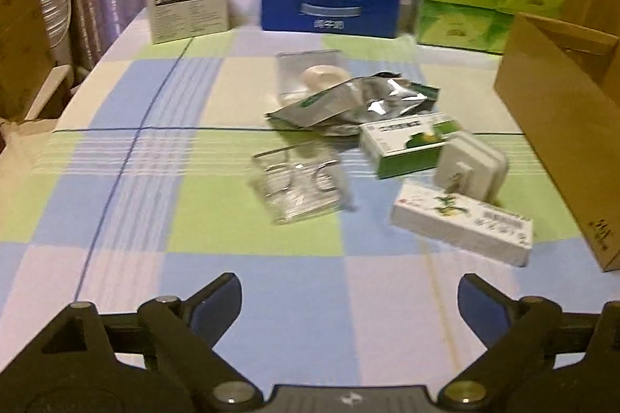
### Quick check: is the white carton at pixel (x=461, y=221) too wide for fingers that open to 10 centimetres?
no

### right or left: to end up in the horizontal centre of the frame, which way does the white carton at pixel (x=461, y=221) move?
left

